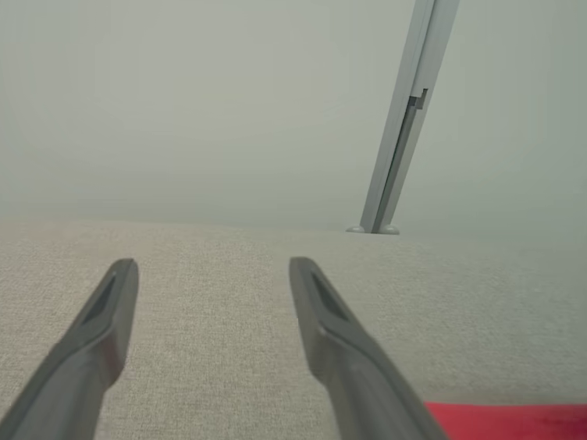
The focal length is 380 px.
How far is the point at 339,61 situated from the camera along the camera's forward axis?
665 millimetres

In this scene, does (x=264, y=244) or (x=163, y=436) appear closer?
(x=163, y=436)

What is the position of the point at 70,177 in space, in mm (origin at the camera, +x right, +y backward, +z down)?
(-411, -651, -81)

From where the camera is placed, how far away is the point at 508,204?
840 mm

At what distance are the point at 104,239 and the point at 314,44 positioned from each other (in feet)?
1.537

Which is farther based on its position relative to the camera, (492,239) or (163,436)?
(492,239)

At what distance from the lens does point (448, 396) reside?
252 millimetres

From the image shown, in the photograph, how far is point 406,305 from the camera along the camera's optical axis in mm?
337

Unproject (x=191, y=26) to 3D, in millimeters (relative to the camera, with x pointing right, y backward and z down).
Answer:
(-161, -598, -307)

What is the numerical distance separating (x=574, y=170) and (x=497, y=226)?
17.1 centimetres

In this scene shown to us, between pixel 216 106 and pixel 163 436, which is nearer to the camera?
pixel 163 436

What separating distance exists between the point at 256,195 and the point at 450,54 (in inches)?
15.88

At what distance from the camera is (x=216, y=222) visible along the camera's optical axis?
0.739m

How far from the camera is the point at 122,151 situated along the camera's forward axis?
2.138 ft

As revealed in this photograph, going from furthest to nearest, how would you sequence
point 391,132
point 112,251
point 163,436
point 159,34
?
point 391,132 → point 159,34 → point 112,251 → point 163,436

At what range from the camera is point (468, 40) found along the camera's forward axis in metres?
0.696

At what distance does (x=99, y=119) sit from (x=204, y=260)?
0.421 m

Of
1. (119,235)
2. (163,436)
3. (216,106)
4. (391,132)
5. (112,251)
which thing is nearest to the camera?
(163,436)

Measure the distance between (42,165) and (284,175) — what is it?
44.8 cm

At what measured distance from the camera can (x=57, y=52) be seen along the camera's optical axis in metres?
0.568

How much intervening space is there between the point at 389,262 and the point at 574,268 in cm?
21.2

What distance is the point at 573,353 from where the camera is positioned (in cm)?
31.4

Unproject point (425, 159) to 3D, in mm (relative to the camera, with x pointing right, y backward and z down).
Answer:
(241, -772, -112)
